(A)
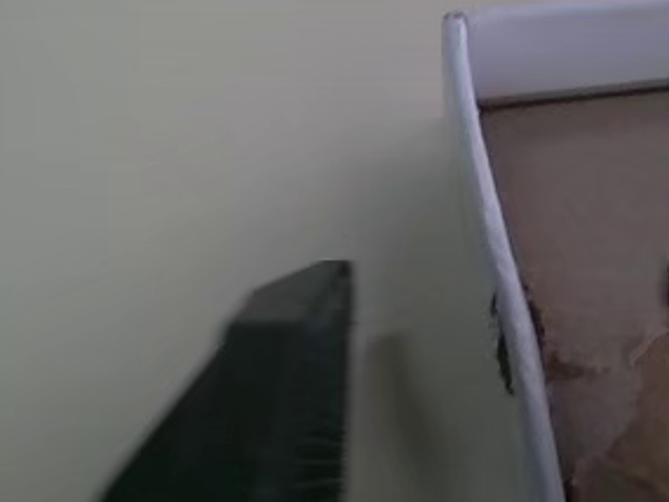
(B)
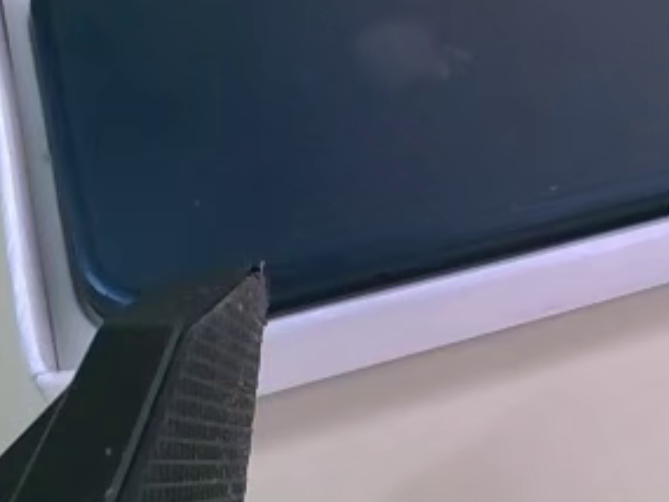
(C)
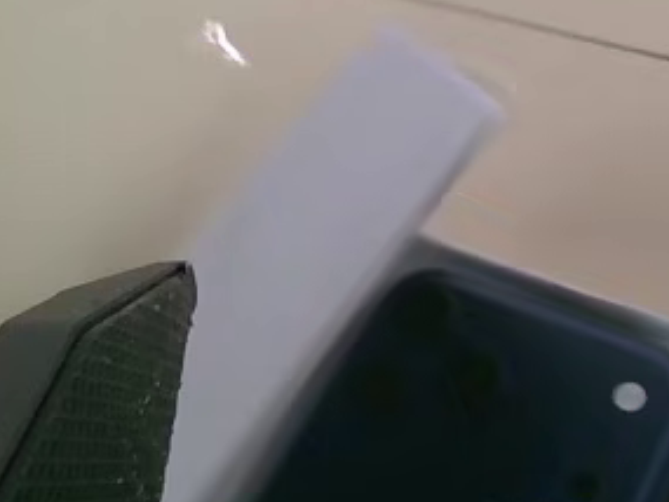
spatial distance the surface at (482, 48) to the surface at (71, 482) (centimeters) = 22.8
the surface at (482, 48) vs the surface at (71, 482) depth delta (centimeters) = 20.4
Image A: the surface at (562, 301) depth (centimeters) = 11.8
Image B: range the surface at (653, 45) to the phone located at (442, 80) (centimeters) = 4.1
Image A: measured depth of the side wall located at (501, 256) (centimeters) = 10.1
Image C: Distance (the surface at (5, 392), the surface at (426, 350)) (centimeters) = 15.1
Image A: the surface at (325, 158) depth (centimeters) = 12.7
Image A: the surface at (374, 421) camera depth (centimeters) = 11.0
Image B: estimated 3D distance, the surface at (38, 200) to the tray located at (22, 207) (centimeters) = 0.7
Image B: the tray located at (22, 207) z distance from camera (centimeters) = 14.4
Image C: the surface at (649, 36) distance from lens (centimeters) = 25.5
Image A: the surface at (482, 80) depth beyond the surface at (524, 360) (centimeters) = 3.0
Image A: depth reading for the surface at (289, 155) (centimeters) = 12.8
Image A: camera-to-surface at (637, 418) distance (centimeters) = 11.1
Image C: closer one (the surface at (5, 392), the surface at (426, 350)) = surface at (5, 392)
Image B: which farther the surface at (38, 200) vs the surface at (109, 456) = surface at (38, 200)
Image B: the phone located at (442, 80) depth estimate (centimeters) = 15.7
